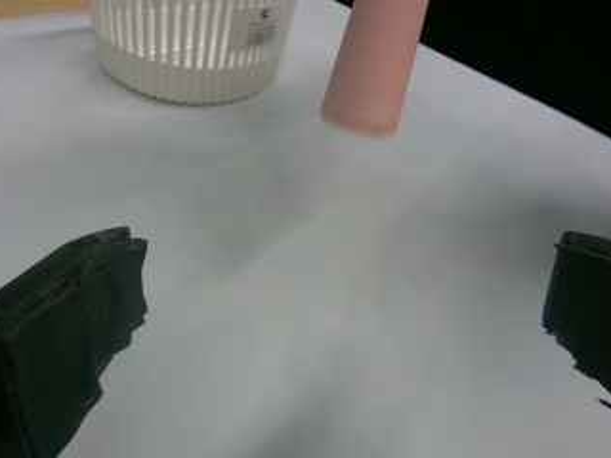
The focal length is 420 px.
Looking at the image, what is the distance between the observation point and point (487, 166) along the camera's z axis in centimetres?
35.8

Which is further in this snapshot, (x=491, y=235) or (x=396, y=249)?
(x=491, y=235)

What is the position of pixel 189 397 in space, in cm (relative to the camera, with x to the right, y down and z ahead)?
(-4.5, 6.6, 16.2)

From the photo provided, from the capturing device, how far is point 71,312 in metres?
0.065

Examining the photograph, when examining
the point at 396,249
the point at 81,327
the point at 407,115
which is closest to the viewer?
the point at 81,327

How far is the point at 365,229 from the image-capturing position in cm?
25.9

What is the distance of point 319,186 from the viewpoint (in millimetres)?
279

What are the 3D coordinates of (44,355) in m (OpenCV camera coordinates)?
(-0.038, 0.019, 0.060)

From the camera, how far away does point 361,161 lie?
313 mm

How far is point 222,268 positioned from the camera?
211 millimetres

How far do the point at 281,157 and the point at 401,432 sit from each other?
0.189m

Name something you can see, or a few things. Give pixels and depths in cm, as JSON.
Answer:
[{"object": "white slatted basket", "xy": [193, 48], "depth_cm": 27.3}]

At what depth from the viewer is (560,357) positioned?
22.6 cm

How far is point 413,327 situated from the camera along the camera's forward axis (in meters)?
0.215

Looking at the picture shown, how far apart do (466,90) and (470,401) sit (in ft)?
1.256

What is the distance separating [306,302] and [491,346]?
4.02 inches

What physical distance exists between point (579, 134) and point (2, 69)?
0.548 m

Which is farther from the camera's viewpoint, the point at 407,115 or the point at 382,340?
the point at 407,115
